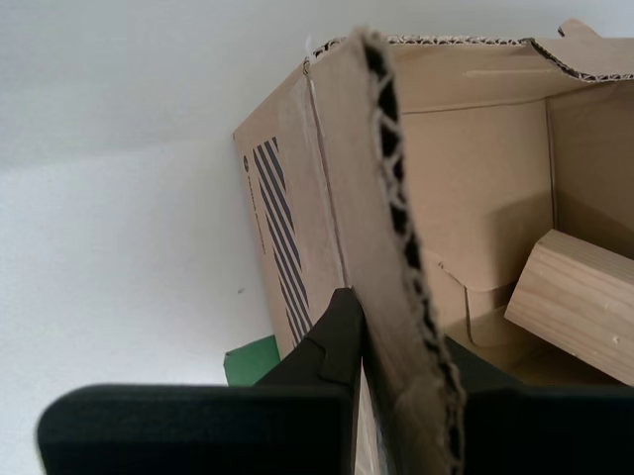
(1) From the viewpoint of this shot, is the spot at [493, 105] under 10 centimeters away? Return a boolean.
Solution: false
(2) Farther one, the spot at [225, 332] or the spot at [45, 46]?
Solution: the spot at [225, 332]
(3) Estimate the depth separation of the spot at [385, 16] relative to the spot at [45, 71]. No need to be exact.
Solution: roughly 7 centimeters
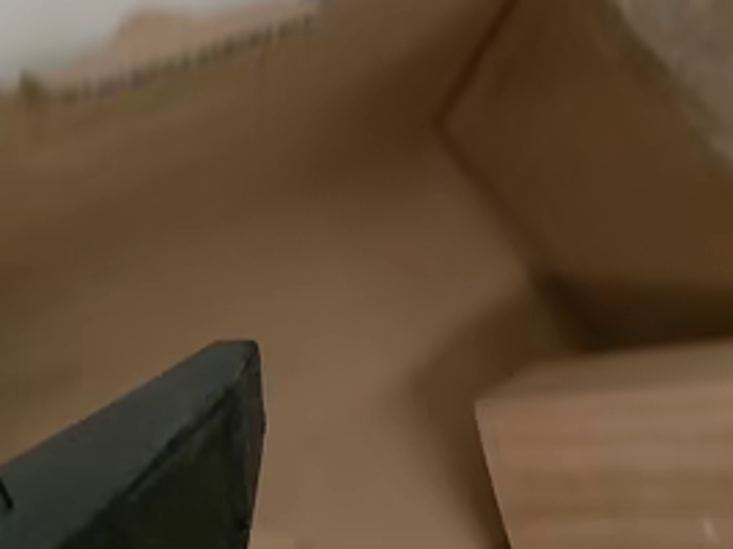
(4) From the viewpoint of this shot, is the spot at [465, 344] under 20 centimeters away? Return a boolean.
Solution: false
